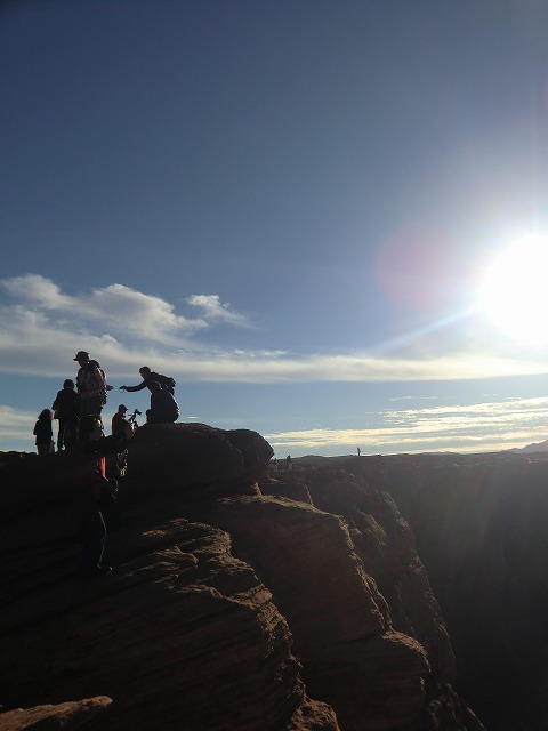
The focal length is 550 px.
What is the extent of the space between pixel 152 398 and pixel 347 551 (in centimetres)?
680

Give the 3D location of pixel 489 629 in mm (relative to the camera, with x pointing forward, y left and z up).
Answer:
(36312, -14162, -17393)

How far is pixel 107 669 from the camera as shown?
28.5ft

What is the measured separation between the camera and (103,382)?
46.0 feet

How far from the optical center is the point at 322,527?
45.8ft

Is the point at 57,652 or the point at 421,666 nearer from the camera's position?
the point at 57,652

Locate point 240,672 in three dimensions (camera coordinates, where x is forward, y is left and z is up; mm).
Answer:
(9477, 578, -5264)

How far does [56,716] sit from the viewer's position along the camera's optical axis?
6.54 metres

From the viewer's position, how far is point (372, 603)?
14.1 meters

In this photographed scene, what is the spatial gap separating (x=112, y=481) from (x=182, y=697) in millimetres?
3905

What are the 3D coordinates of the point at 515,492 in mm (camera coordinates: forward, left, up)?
(48031, -21018, -11080)

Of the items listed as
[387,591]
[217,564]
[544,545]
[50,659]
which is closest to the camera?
[50,659]

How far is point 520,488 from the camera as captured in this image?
48.4m

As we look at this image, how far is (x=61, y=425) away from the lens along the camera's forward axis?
15.4 metres

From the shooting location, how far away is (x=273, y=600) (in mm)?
12414

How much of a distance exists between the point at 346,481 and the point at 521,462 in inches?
1257

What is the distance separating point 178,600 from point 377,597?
824 cm

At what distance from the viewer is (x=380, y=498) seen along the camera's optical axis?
29.4m

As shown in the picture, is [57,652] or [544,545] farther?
[544,545]

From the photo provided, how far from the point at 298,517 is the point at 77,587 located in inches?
228

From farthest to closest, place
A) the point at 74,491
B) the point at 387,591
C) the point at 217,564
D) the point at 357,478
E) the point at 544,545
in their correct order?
the point at 544,545 → the point at 357,478 → the point at 387,591 → the point at 74,491 → the point at 217,564

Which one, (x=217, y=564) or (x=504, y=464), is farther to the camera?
(x=504, y=464)

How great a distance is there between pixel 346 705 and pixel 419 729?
243cm
